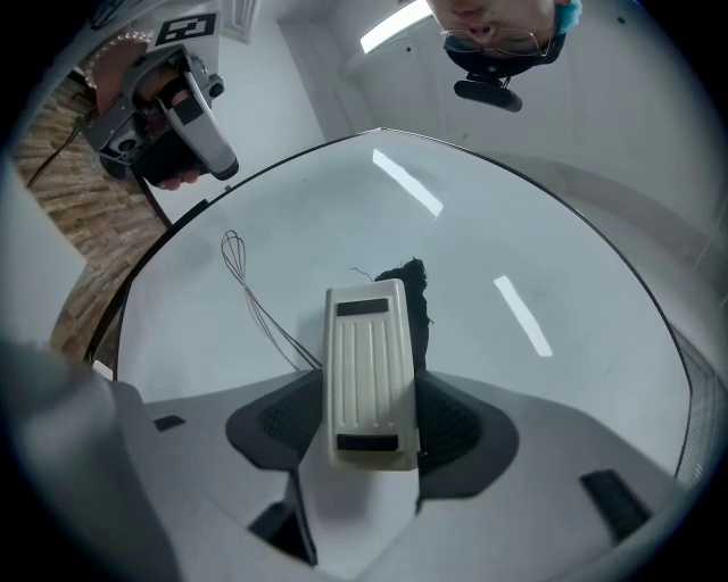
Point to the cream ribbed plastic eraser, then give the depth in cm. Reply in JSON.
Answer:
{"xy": [367, 347], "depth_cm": 9.1}

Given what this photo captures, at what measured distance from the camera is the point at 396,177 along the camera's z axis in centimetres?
23.6

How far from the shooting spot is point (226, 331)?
0.138 metres

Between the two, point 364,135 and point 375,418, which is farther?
point 364,135

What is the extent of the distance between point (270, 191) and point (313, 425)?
1.168 ft

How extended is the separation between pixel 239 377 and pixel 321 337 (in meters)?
0.082

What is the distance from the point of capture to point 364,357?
0.089 meters

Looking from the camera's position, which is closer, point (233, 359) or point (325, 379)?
point (325, 379)

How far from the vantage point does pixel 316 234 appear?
18.6 cm

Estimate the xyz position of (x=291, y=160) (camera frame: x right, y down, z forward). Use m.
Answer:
(-0.189, -0.328, 0.350)

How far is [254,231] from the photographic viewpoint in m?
0.209

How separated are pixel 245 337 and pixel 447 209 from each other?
256 millimetres

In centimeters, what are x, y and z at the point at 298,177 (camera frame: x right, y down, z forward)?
(-13.1, -21.7, 28.1)

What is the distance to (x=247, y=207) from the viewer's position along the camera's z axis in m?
0.252

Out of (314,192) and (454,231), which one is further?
(314,192)

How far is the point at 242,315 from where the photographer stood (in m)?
0.145

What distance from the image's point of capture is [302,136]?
1698 mm

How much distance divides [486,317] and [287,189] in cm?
34.0
